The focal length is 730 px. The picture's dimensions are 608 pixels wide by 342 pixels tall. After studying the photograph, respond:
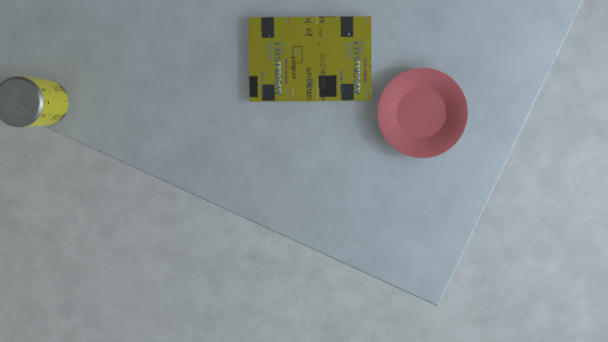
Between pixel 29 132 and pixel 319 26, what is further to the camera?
pixel 29 132

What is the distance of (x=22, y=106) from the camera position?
3.524 feet

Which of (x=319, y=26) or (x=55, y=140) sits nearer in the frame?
(x=319, y=26)

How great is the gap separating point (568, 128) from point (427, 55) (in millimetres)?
947

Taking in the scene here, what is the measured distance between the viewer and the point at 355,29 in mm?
1144

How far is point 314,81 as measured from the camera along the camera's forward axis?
1.153 meters

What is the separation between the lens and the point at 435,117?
1.156 m

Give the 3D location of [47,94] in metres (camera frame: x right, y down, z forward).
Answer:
(-0.380, -0.113, 1.095)

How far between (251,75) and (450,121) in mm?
322

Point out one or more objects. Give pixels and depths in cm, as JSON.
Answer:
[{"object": "can", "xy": [29, 101], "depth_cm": 107.3}, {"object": "book", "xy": [309, 58], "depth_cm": 115.1}, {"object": "plate", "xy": [422, 112], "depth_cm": 115.6}]

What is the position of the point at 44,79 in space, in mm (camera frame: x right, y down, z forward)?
(-400, -141, 1142)

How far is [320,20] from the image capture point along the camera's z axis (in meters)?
1.145

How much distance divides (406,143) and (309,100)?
16.7 cm

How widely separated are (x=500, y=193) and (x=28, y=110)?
1.298 meters

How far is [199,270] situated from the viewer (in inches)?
79.51

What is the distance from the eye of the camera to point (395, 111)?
1157 mm

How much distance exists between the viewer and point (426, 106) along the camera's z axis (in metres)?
1.155
